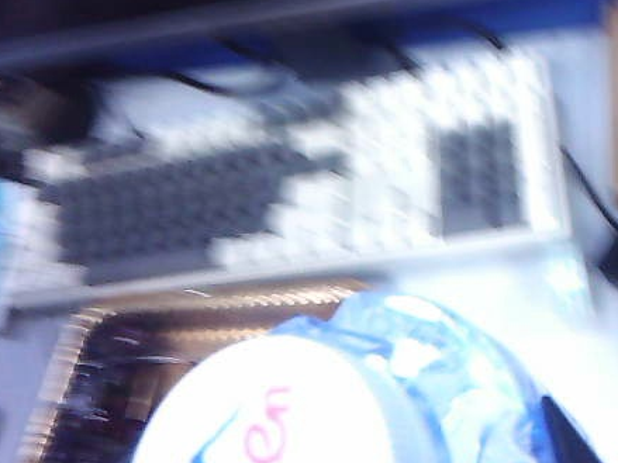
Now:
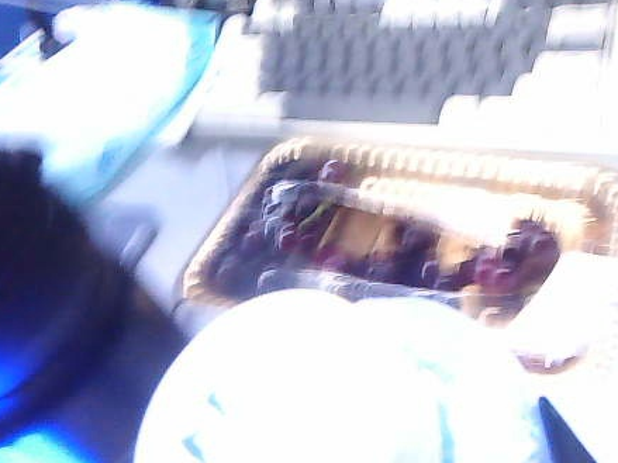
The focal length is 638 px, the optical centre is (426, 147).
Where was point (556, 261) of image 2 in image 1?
hidden
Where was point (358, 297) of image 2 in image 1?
out of view
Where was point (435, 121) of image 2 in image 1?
[219, 264]
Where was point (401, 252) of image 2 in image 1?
hidden
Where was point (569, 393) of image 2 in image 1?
out of view
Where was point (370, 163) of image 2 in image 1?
[174, 317]
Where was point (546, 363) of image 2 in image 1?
out of view
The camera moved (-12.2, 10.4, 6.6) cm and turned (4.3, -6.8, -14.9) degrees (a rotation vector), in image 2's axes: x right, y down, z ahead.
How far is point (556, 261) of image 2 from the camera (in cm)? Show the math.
Match in image 1: hidden, so can't triangulate
Depth ≈ 33.3 cm
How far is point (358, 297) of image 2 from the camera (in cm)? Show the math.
Match in image 1: out of view, so can't triangulate
Depth ≈ 33.7 cm
